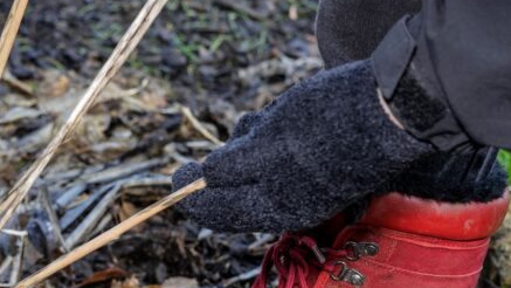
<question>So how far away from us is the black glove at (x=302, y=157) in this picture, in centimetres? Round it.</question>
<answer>Roughly 91 centimeters</answer>
